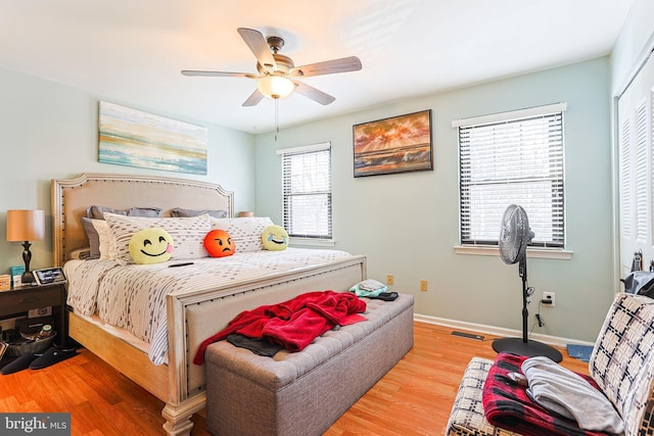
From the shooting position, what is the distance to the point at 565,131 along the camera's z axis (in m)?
2.76

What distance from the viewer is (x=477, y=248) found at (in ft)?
10.3

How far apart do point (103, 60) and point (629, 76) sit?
12.5 feet

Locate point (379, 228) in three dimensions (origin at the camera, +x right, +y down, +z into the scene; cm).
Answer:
(62, 12, 377)

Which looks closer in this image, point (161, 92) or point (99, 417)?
point (99, 417)

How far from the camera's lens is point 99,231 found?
2789 millimetres

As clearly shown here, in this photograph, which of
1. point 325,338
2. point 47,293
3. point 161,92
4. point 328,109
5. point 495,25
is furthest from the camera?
point 328,109

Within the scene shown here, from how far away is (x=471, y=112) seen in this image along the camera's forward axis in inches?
126

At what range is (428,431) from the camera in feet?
5.58

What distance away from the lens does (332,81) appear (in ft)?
10.0

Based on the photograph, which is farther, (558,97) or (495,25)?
(558,97)

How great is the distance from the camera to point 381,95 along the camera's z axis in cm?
344

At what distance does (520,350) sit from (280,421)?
2.17 meters

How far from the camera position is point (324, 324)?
6.32 ft

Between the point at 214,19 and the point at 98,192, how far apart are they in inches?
85.5

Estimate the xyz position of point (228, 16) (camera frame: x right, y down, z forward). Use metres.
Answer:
(-0.63, -1.28, 2.04)

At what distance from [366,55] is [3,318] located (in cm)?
344

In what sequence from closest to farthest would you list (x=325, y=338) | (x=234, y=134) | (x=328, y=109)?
(x=325, y=338) < (x=328, y=109) < (x=234, y=134)

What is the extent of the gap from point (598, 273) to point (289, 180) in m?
3.54

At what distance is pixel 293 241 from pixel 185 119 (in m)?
2.11

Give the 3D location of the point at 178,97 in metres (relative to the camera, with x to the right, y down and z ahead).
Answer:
(-1.58, -1.28, 3.42)

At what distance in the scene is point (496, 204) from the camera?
10.2 ft

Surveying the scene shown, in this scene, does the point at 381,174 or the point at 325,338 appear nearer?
the point at 325,338
